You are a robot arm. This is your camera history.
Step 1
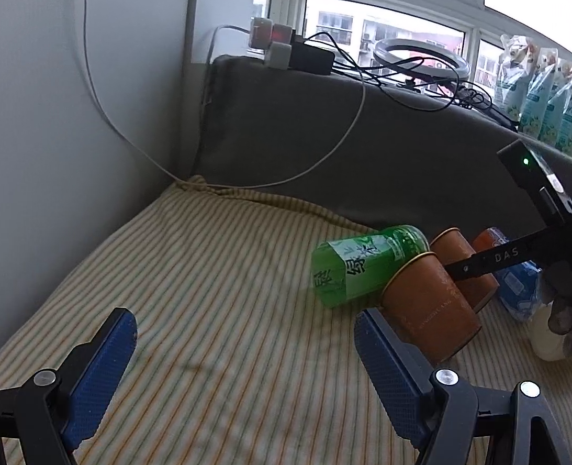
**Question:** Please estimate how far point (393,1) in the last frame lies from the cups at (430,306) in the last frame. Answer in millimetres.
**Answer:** ~1150 millimeters

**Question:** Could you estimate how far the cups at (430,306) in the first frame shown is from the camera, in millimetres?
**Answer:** About 248 millimeters.

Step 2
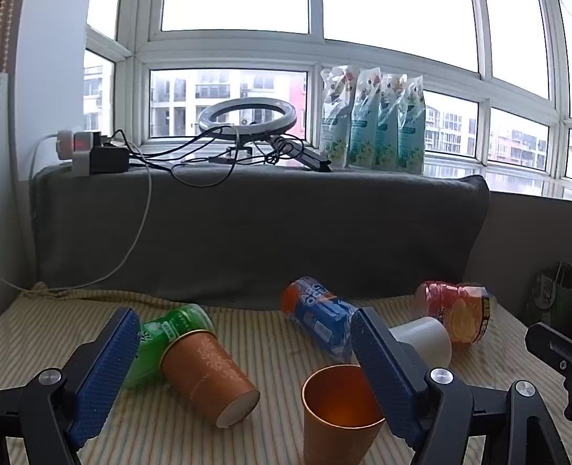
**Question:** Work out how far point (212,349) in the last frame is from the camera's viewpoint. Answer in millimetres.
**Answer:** Estimated at 290 millimeters.

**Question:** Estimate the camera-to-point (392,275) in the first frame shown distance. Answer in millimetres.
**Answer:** It's about 296 millimeters away.

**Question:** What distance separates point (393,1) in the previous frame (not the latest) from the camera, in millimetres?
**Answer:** 910 millimeters.

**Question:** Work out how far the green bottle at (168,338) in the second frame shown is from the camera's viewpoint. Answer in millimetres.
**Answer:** 309 millimeters from the camera.

